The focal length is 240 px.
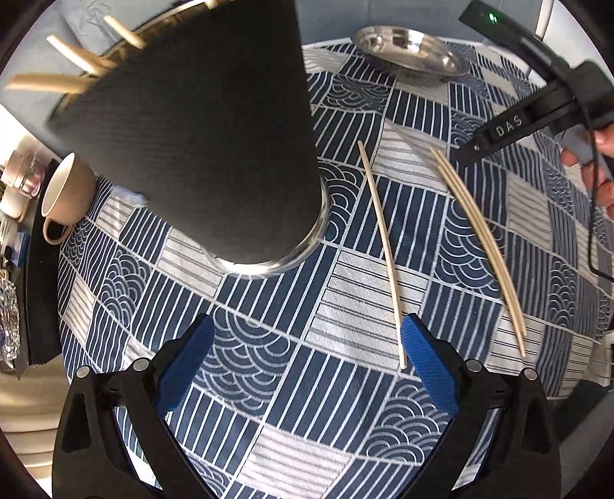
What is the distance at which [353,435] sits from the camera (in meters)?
0.131

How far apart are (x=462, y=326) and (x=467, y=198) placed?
0.366 ft

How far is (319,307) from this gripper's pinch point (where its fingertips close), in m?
0.036

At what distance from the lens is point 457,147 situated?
0.631 ft

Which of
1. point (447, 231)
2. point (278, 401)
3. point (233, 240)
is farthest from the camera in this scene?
point (447, 231)

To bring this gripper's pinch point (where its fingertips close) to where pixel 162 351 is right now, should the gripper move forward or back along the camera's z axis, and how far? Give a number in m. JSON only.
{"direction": "back", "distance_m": 0.056}

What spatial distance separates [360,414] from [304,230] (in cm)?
13.9

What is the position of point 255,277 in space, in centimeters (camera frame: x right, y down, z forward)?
(-3.8, 2.1, 17.6)

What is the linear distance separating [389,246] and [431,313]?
2.37 inches

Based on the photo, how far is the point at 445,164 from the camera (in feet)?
0.612

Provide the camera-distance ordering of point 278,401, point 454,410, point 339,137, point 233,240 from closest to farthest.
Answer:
point 454,410, point 233,240, point 278,401, point 339,137

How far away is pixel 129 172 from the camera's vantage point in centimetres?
5.7

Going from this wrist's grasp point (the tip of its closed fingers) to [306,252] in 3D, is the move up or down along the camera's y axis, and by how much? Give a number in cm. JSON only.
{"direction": "up", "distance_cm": 3.3}

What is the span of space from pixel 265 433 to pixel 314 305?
11.0 centimetres

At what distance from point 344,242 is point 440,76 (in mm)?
234

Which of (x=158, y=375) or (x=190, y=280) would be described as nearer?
(x=158, y=375)

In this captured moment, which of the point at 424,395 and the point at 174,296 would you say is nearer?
the point at 424,395

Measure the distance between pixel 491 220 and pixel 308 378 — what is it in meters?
0.206

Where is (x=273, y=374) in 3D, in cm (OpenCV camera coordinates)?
(-2.4, 9.0, 15.3)

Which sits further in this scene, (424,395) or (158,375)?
(424,395)

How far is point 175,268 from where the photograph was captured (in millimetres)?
186

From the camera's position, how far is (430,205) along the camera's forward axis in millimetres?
177

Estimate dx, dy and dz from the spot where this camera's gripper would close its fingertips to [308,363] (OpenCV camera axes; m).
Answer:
(0.002, 0.045, 0.023)

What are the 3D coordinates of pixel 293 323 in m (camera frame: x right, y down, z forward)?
(-0.009, 0.052, 0.163)

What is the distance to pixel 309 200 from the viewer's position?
0.140 meters

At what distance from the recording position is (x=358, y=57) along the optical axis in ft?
0.836

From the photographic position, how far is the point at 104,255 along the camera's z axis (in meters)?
0.202
